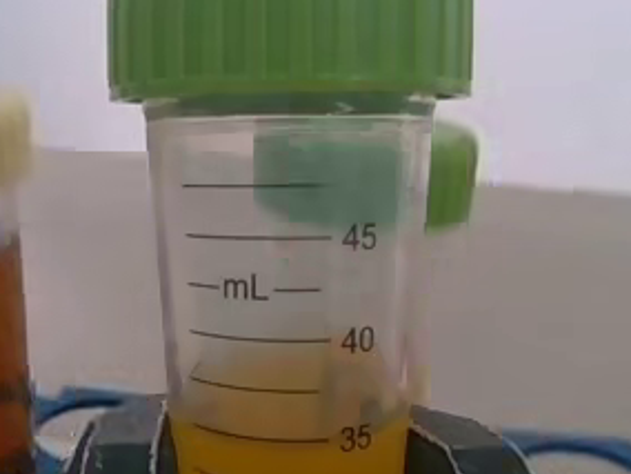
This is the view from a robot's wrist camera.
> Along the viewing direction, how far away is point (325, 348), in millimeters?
About 77 millimeters.
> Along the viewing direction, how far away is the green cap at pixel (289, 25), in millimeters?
About 71 millimeters.
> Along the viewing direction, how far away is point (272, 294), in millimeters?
About 76 millimeters.
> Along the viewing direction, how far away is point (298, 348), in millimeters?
About 77 millimeters.
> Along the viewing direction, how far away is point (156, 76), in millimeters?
About 74 millimeters.
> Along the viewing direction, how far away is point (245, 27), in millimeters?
About 71 millimeters.
